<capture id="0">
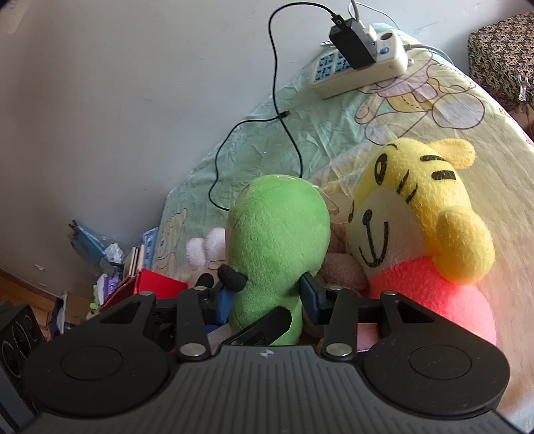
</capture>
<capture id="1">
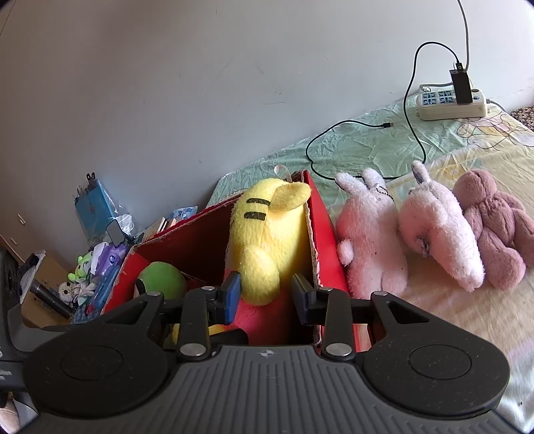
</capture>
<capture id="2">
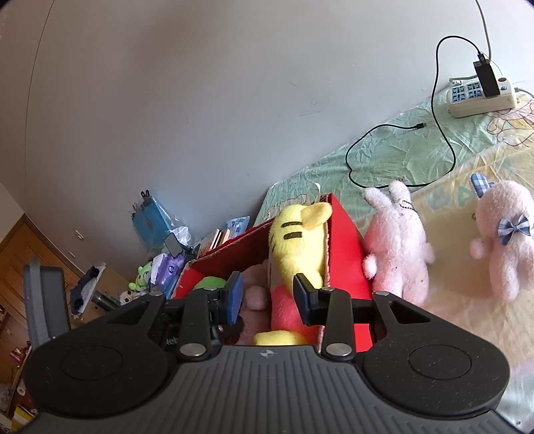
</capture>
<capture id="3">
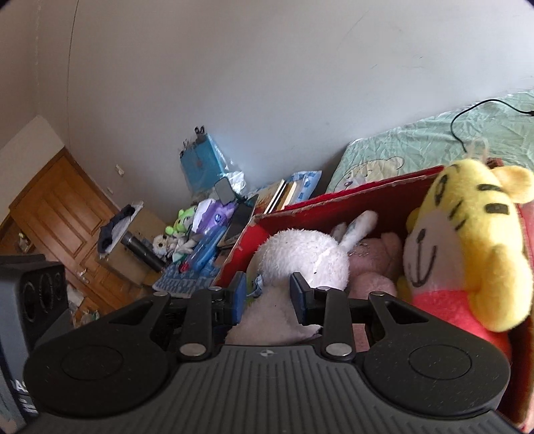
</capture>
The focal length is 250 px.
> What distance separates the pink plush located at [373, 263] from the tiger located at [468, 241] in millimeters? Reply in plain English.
97 mm
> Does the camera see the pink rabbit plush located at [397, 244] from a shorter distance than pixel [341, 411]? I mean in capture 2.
No.
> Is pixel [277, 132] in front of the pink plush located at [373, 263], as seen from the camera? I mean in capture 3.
No.
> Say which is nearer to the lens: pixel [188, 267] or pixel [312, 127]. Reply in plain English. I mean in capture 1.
Closer: pixel [188, 267]
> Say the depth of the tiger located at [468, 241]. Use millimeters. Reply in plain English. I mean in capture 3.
93 mm from the camera.
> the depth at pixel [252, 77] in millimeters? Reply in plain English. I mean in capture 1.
Approximately 550 mm.
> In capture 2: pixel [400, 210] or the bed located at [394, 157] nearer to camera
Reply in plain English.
I'd say pixel [400, 210].
